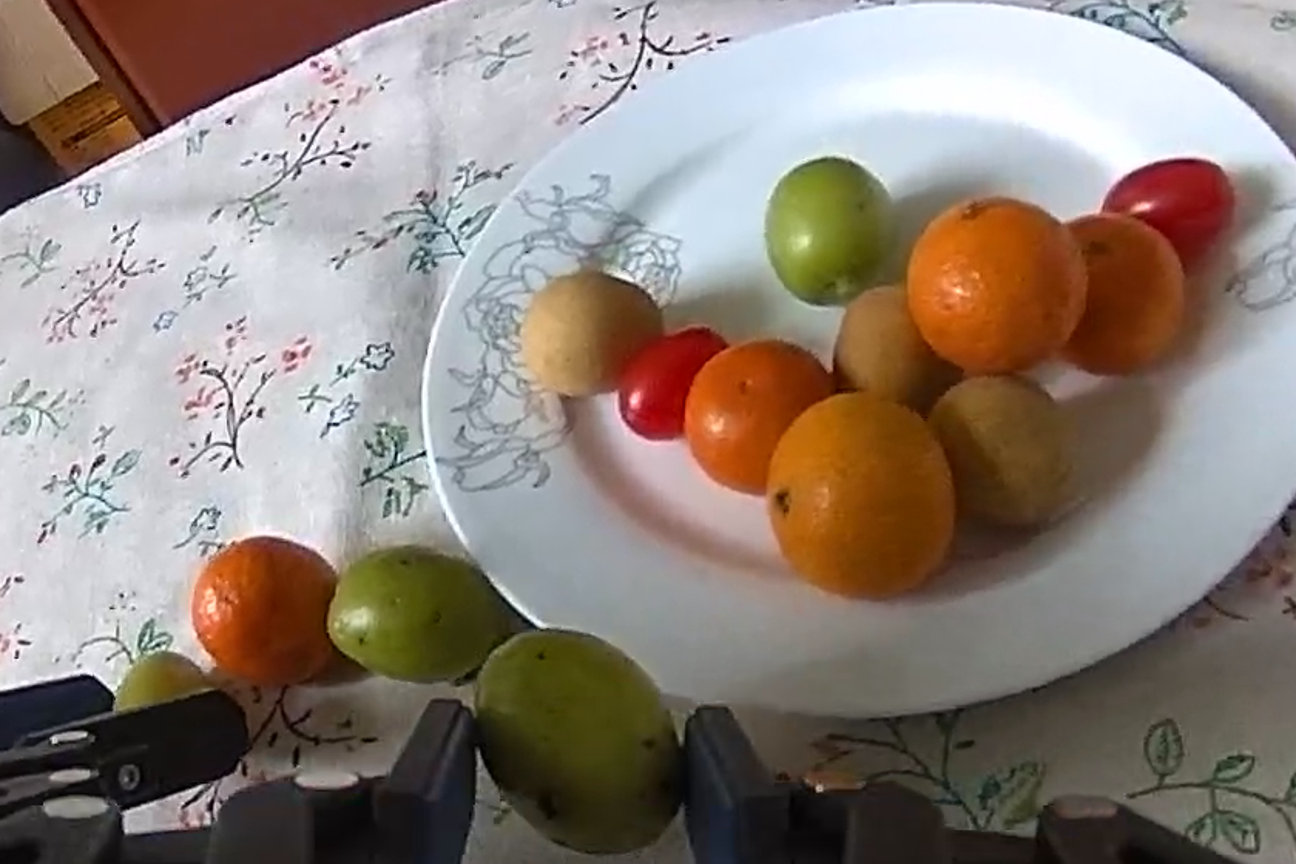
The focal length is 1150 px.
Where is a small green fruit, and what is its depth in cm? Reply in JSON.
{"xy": [582, 749], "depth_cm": 13.4}
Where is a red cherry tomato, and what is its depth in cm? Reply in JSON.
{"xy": [659, 374], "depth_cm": 23.3}
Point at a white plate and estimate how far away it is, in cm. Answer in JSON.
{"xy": [599, 526], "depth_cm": 22.7}
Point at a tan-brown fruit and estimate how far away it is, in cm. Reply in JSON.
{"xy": [1002, 429], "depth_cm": 18.5}
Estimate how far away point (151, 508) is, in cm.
30.0
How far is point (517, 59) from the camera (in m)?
0.348
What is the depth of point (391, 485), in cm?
27.1
